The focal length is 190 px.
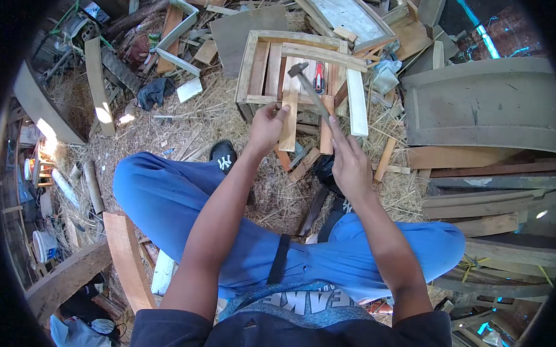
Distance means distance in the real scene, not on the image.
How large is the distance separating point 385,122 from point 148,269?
136.2cm

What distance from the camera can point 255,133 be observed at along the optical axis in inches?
14.65

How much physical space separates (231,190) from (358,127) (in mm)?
238

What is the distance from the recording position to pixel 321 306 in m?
0.248

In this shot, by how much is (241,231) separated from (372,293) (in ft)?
1.208

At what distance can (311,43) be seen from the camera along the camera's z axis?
0.448 m

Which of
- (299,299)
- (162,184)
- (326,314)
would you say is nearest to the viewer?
(326,314)

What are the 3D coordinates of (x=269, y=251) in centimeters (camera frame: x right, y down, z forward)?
(-2.1, 17.6, 39.9)

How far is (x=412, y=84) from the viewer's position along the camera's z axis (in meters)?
0.639

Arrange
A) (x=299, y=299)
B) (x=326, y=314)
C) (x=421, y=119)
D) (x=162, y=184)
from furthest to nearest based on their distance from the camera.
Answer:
(x=421, y=119), (x=162, y=184), (x=299, y=299), (x=326, y=314)

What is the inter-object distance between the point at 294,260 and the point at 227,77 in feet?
2.451

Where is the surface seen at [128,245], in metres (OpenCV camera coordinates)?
(-0.373, 0.173, 0.328)

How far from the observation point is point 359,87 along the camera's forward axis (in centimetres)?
26.7

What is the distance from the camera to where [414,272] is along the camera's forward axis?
24.6cm

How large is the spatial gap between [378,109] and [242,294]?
82.9 centimetres

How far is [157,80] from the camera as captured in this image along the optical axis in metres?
0.682

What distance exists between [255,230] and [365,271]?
0.922 feet

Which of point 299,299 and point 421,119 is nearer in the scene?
point 299,299

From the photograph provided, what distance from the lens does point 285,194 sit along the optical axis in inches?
28.17

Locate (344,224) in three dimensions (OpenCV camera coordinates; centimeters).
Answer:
(23.1, 17.7, 60.4)

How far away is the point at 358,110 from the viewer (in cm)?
25.7

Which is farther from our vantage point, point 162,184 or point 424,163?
point 424,163

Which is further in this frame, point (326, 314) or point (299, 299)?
point (299, 299)
